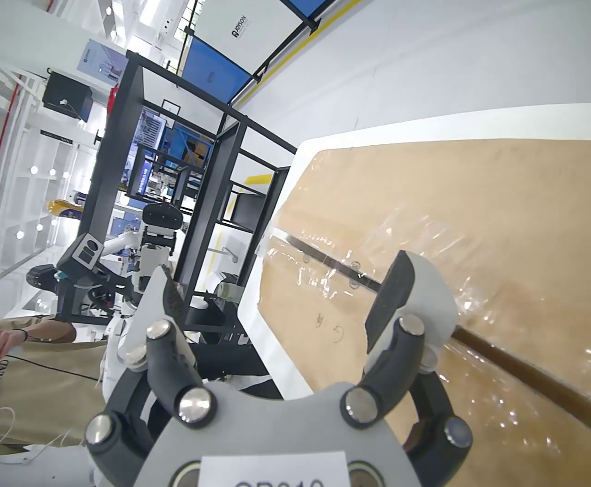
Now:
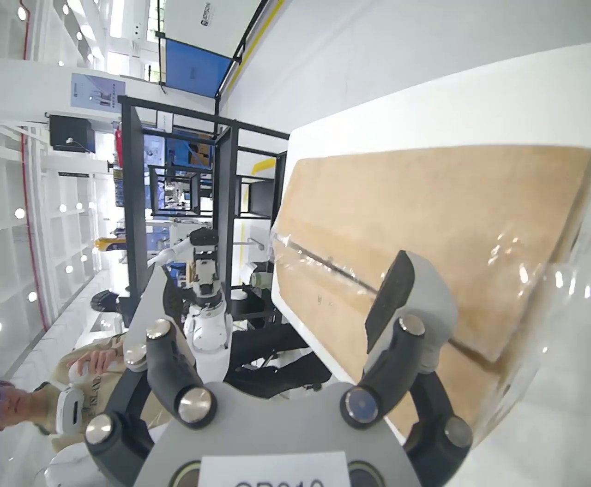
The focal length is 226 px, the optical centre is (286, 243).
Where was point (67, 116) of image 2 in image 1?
[69, 78]
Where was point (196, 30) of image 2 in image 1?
[225, 38]
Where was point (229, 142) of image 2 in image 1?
[232, 138]
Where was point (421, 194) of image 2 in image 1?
[513, 193]
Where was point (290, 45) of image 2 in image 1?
[311, 76]
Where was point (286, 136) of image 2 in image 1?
[293, 149]
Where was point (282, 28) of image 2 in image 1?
[308, 59]
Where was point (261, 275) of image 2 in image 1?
[229, 286]
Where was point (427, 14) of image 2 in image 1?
[447, 77]
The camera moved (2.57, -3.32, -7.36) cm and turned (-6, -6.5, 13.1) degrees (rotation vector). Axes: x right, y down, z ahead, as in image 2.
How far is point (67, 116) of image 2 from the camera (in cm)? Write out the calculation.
Same point in image 1: (69, 78)
Lens distortion: too large to triangulate
Depth ≈ 308.6 cm
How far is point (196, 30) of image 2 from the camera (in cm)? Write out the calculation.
Same point in image 1: (225, 38)
Lens distortion: too large to triangulate
Depth ≈ 262.3 cm
